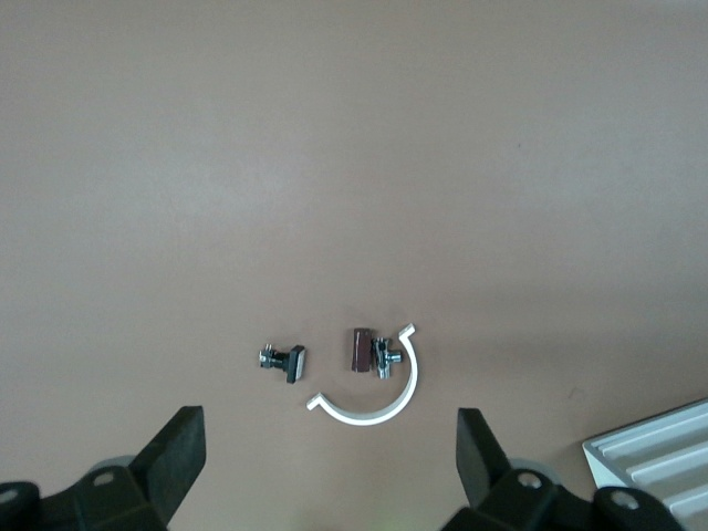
The actual distance between the surface at (465, 148) and the surface at (219, 384) is close to 0.508 meters.
The surface at (95, 172) is at a depth of 0.622 meters.
The range from the camera to the surface at (605, 186) is 0.627 meters.
The distance between the lens and the surface at (632, 472) is 0.570 meters.
Along the camera's viewing axis, the surface at (465, 148) is 0.621 meters out.
The estimated distance from the surface at (382, 106) to the surface at (605, 186) is 0.349 meters.
The depth of the surface at (219, 384) is 0.652 meters.
